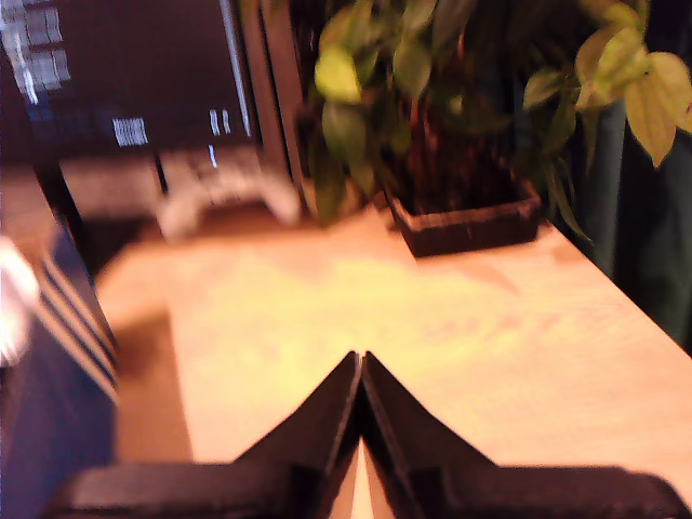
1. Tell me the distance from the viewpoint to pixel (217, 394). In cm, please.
33.5 centimeters
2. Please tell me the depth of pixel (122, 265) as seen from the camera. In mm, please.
512 millimeters
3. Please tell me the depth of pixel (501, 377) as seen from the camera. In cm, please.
31.6 centimeters
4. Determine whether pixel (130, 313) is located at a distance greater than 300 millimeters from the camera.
Yes
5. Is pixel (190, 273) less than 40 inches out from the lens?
Yes
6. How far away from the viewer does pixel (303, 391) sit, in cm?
32.6 centimeters
